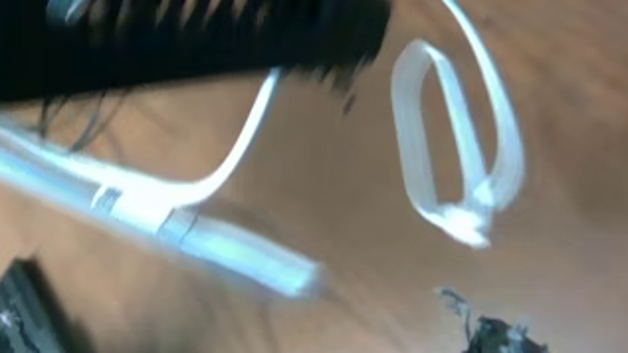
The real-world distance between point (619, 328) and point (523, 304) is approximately 47 mm.
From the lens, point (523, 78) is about 424 mm away.
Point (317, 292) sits 453 mm from the camera.
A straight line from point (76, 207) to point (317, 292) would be 293 mm long.
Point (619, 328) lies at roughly 359 mm from the camera.
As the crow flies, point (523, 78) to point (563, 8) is 50 mm.
